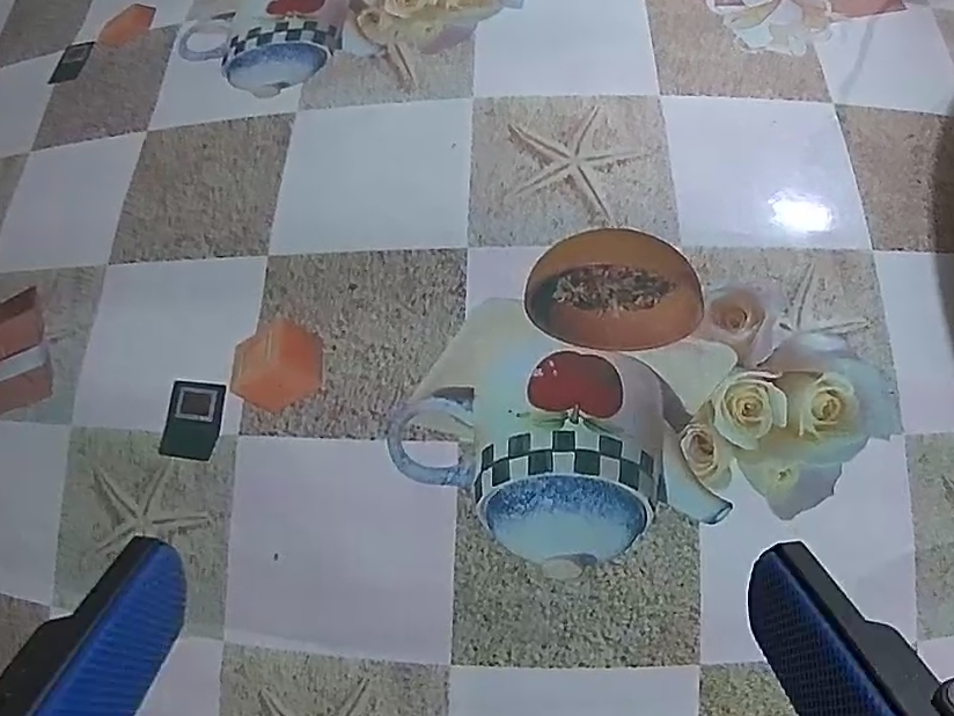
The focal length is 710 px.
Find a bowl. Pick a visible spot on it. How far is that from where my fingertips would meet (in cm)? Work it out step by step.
Where the fingertips would meet: pixel (459, 524), depth ≈ 13.1 cm
Bowl: pixel (606, 289), depth ≈ 21.1 cm
Forward = object depth − fingertip depth = 21.1 − 13.1 = 8.0 cm
Right of the fingertips ≈ 4.4 cm
Down from the fingertips ≈ -5.0 cm
Distance = √(forward² + right² + down²) = √(8.0² + 4.4² + (-5.0)²) = 10.4 cm
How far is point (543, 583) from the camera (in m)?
0.181
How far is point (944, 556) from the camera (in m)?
0.166
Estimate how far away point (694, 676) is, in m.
0.166
